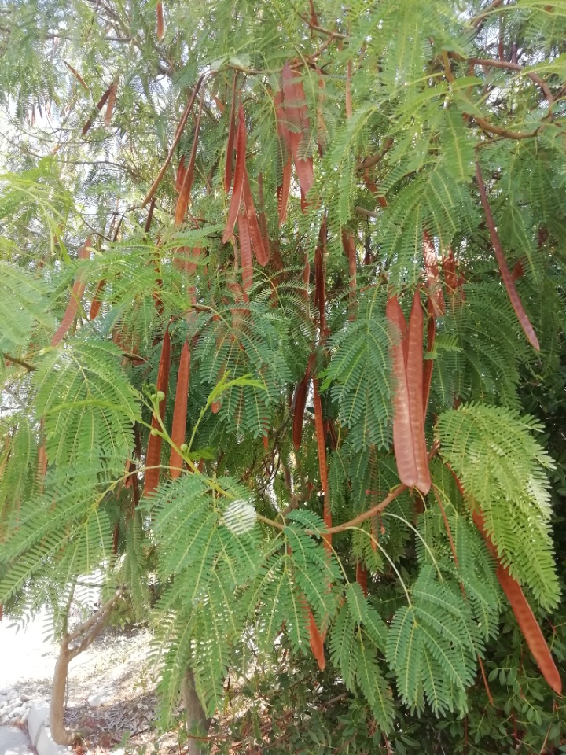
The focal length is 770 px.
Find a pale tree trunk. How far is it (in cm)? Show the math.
Pixel: (62, 668)
Edge pixels: (54, 739), (119, 590)
Size in the image = sqrt((119 - 54)**2 + (739 - 590)**2) = 163 px
Actual size ~ 63.3 cm
Distance from the camera = focal length * actual size / size in the image = 770 * 63.3 / 163 = 299.0 cm
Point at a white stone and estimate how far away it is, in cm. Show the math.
Pixel: (37, 720)
Edge pixels: (31, 742), (42, 701)
Size in the image = sqrt((42 - 31)**2 + (742 - 701)**2) = 42 px
Actual size ~ 18.5 cm
Distance from the camera = focal length * actual size / size in the image = 770 * 18.5 / 42 = 339.2 cm
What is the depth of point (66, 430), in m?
1.520
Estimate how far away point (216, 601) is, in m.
1.406
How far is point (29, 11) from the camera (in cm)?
224.7
